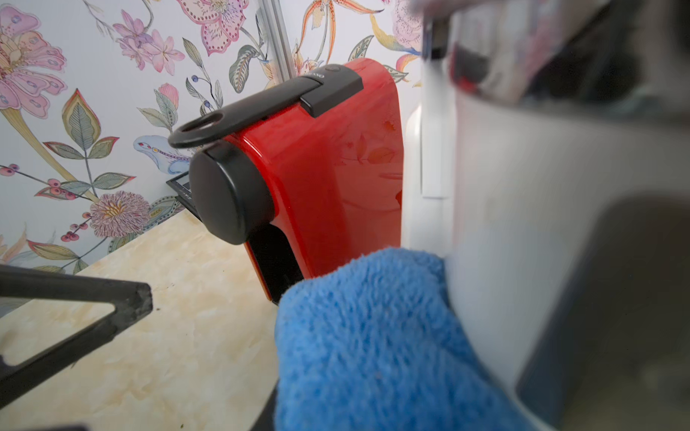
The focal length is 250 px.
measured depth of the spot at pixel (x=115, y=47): 0.393m.
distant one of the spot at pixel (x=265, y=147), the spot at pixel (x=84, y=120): The spot at pixel (x=84, y=120).
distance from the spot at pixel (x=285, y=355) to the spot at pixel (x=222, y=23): 0.653m.
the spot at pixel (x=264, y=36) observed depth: 0.584m.
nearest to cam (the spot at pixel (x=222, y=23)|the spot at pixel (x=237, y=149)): The spot at pixel (x=237, y=149).
